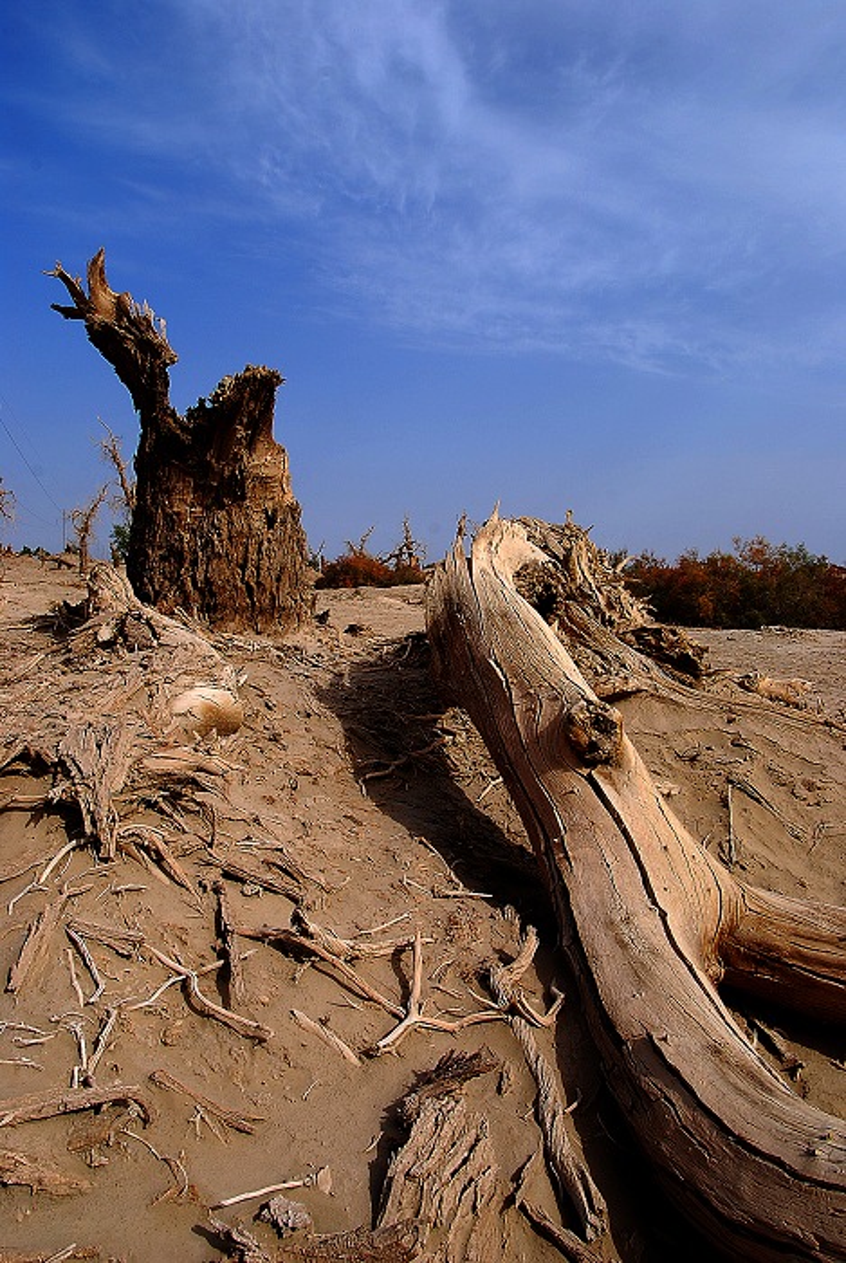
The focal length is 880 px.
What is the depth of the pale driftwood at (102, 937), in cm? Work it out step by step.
Edge pixels: (68, 920), (140, 947)
Physical size: about 24.9 cm
Apparent size = sqrt((140 - 68)^2 + (947 - 920)^2) = 77 px
Depth = focal length * physical size / apparent size = 880 * 24.9 / 77 = 284.6 cm
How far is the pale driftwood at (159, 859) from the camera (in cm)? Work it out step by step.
Edge pixels: (118, 831), (201, 896)
Physical size: about 38.2 cm
Apparent size = sqrt((201 - 118)^2 + (896 - 831)^2) = 105 px
Depth = focal length * physical size / apparent size = 880 * 38.2 / 105 = 320.2 cm
